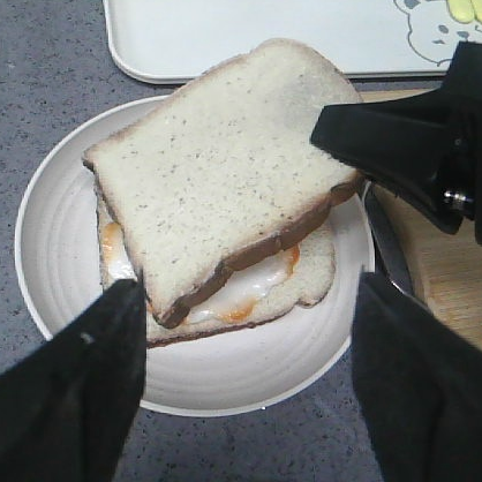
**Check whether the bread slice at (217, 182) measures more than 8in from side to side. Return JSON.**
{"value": false}

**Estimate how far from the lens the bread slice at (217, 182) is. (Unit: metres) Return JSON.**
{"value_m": 0.265}

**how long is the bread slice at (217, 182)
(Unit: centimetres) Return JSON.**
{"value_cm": 14.1}

